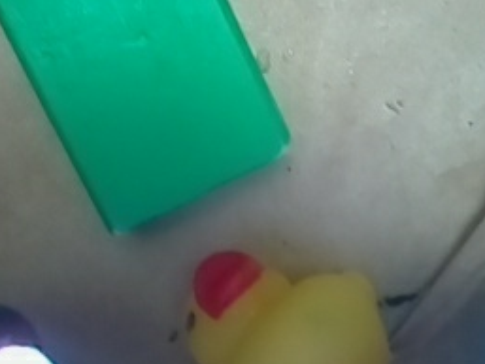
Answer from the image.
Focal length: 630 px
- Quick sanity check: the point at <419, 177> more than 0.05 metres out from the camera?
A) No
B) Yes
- B
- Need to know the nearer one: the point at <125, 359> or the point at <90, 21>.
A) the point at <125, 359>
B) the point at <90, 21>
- B
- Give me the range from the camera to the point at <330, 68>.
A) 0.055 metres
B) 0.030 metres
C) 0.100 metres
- C
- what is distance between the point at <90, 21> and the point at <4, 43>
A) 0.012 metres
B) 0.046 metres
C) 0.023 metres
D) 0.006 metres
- C
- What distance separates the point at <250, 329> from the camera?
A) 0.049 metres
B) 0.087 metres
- B
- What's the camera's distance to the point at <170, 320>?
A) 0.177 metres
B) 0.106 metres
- B
